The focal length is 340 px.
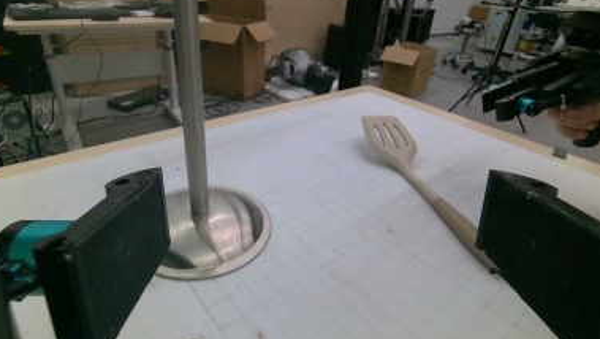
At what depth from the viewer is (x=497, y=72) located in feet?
9.886

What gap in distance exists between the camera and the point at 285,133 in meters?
0.580

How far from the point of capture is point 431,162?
53.8cm

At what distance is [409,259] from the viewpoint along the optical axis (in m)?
0.351

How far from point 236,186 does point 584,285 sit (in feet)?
1.298

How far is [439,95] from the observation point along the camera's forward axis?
2835mm

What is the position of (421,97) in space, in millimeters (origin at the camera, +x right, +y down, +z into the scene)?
(978, -581, 2791)

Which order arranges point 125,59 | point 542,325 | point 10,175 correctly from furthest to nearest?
point 125,59 → point 10,175 → point 542,325

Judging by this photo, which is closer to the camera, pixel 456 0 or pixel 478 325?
pixel 478 325

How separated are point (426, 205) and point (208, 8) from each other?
7.784 feet

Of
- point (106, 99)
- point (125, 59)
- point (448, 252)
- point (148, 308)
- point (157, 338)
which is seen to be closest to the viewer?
point (157, 338)

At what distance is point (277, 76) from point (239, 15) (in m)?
0.532

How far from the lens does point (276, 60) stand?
8.657ft

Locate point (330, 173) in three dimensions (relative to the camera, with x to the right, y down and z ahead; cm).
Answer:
(4.1, 0.5, 48.3)

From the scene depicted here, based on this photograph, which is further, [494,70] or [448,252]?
[494,70]

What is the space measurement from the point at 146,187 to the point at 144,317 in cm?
23.8

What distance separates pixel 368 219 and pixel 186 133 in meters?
0.222

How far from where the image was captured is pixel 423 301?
0.306 meters

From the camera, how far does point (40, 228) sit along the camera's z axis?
0.068 meters

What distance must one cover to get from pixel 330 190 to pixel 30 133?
154.3cm

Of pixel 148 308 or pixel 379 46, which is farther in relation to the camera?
pixel 379 46

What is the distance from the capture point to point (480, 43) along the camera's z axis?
3.662 meters

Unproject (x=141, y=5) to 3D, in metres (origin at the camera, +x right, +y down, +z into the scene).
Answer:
(-0.765, -0.791, 1.616)
